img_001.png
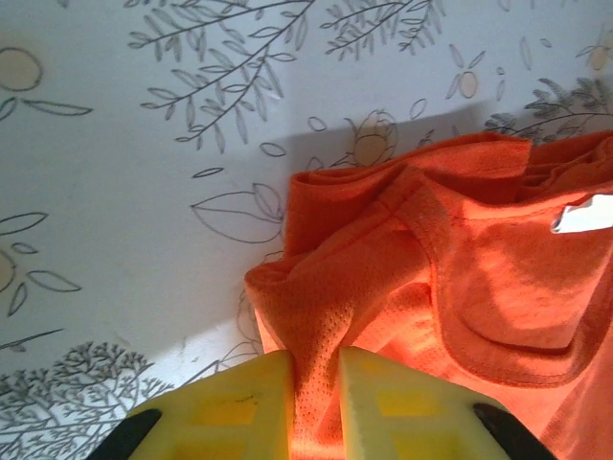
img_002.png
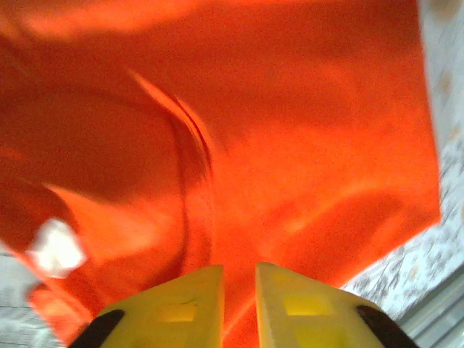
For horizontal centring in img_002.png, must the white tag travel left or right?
Right.
